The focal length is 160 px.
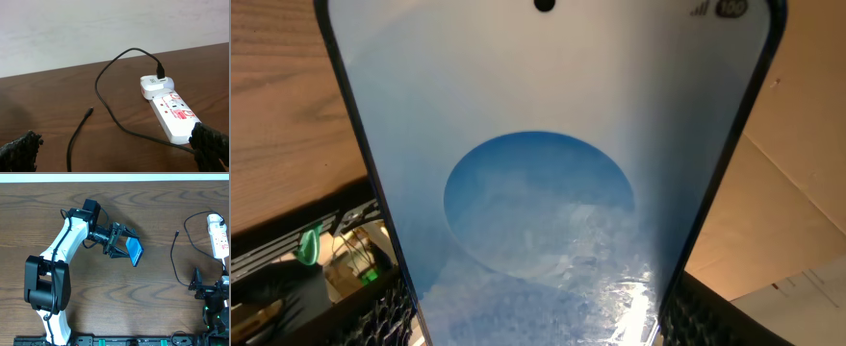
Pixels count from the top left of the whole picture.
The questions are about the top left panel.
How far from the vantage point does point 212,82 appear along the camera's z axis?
0.411 m

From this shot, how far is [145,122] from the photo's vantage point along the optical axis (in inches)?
12.66

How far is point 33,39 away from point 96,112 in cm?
38.1

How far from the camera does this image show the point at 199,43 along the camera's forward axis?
2.027 feet

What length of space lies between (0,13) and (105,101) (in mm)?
457

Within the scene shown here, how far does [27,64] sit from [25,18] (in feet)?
0.555

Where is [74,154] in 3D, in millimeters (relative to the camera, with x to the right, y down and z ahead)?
(-73, 123, 275)

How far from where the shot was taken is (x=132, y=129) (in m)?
0.310

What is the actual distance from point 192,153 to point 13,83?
1.908 ft

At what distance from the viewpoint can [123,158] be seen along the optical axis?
258 mm

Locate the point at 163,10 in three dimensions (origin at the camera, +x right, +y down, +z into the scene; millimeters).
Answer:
(168, -263, 541)

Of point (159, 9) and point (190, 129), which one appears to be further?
point (159, 9)

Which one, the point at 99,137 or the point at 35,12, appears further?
the point at 35,12

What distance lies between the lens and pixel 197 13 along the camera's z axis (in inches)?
22.00

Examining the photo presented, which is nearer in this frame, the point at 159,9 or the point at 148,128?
the point at 148,128

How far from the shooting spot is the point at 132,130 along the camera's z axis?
308 millimetres

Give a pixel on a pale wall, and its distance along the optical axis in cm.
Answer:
[78, 28], 54.1 cm

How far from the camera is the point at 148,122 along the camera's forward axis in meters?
0.318
